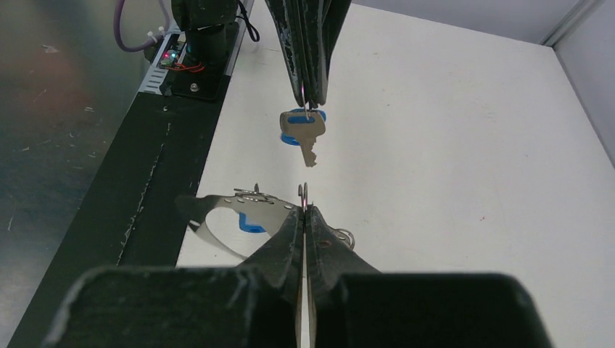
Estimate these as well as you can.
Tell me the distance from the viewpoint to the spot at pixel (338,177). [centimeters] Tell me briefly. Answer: Looking through the camera, the spot at pixel (338,177) is about 44.9 cm away.
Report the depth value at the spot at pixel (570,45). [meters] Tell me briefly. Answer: Measured from the camera, the spot at pixel (570,45) is 0.701 m away.
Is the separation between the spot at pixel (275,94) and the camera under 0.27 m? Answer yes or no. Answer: no
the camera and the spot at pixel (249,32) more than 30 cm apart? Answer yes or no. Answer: yes
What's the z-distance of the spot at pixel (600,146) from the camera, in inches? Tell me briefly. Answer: The estimated depth of the spot at pixel (600,146) from the camera is 22.9 in.
